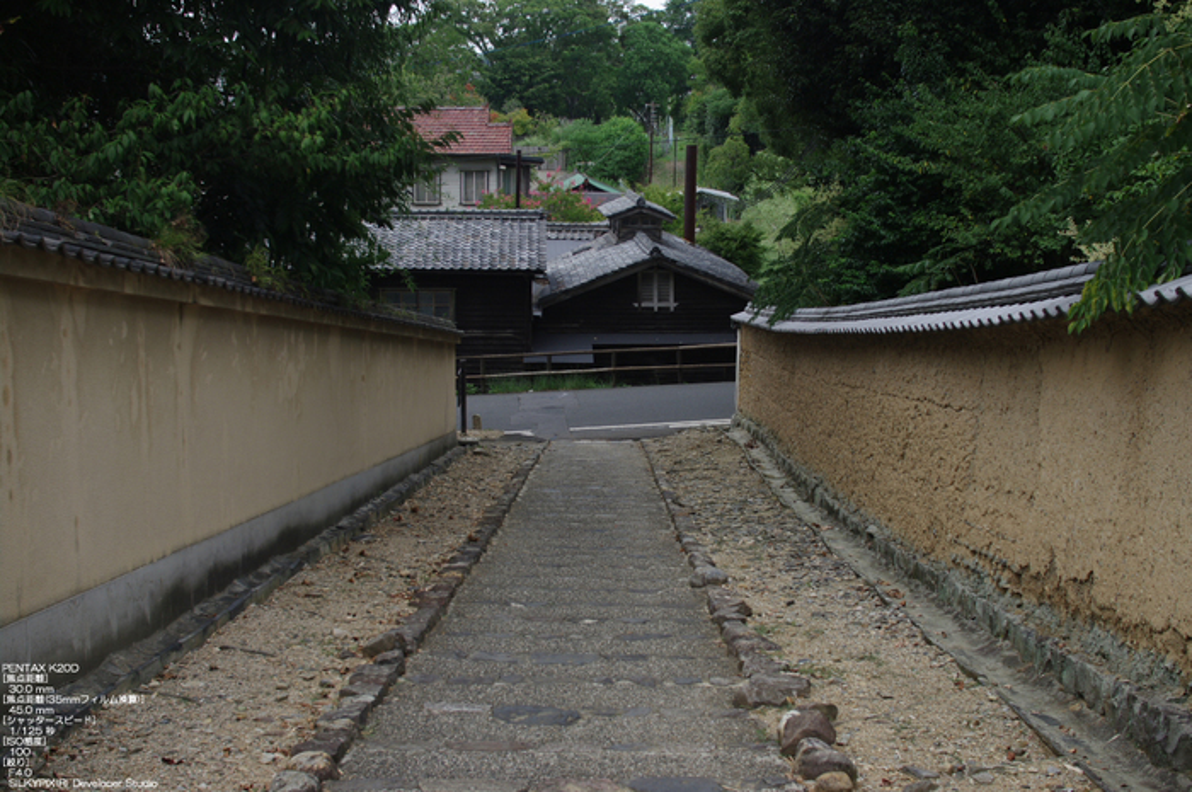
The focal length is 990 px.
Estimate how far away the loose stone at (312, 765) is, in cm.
381.8
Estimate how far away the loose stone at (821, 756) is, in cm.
384.4
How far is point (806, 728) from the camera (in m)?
4.164
